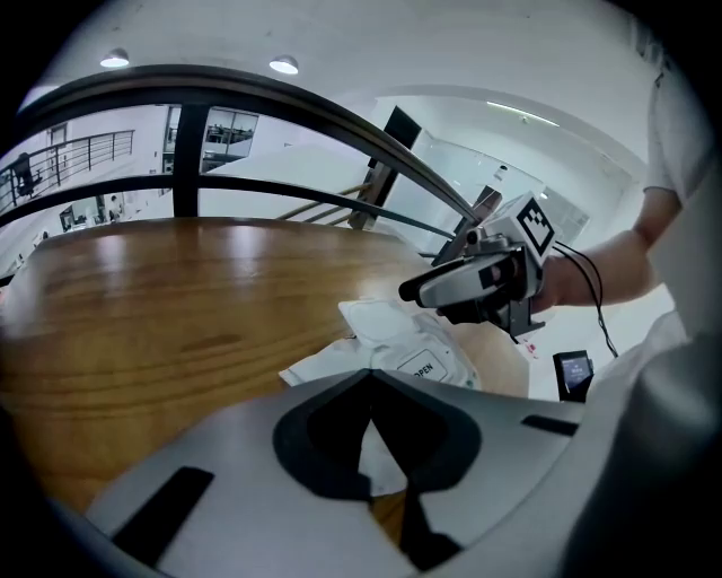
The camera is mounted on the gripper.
the camera and the spot at (436, 208) more than 2 meters apart? Return a boolean. True
Camera distance of the spot at (392, 198) (meters)? 3.83
The spot at (392, 198) and the spot at (436, 208): distance (meters)? 1.14
At what distance from the camera does the spot at (275, 304) appear (meters)? 0.18
Estimate the real-world distance between the spot at (433, 161) and the spot at (275, 304). (in meters) 4.45
Is the spot at (230, 286) nearer the camera than the spot at (363, 184) is? Return a boolean. True
